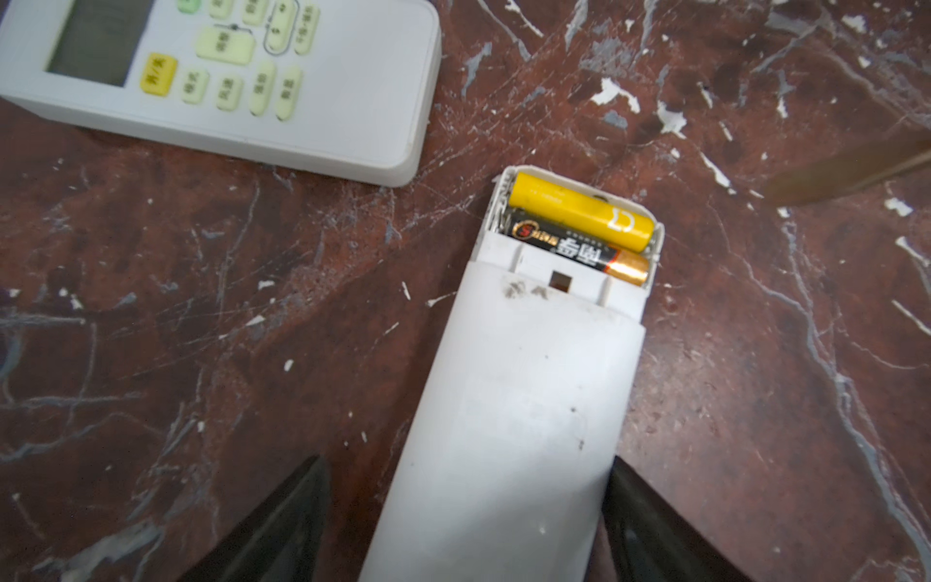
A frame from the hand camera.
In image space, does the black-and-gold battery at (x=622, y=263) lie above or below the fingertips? Above
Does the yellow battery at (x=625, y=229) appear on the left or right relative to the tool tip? Right
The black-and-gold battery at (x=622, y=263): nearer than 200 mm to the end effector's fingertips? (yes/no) Yes
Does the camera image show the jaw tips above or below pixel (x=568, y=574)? Above
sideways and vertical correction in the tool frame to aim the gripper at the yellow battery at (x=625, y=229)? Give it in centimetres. 4.7 cm to the right; 6.1 cm up
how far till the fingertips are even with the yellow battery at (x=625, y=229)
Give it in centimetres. Approx. 2.8 cm
